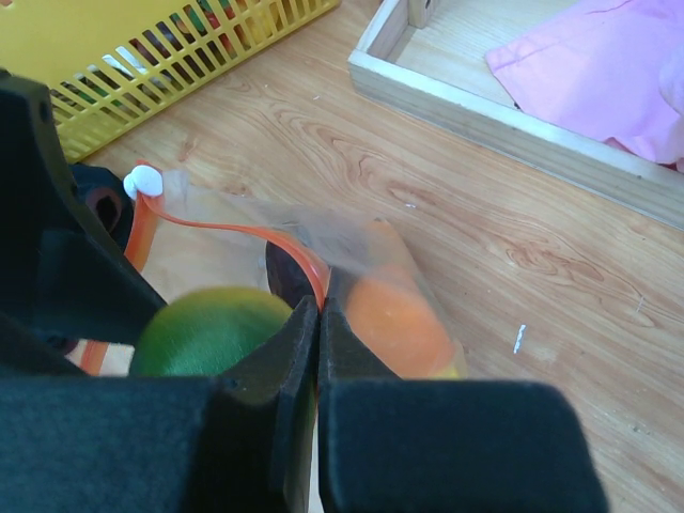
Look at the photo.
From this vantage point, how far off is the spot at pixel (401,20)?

about 43.1 cm

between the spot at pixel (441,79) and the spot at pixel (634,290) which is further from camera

the spot at pixel (441,79)

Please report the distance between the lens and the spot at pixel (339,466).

about 2.9 cm

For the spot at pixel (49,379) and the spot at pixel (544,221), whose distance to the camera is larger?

the spot at pixel (544,221)

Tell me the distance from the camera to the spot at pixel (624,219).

about 36.6 cm

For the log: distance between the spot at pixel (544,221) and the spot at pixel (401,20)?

about 25.2 cm

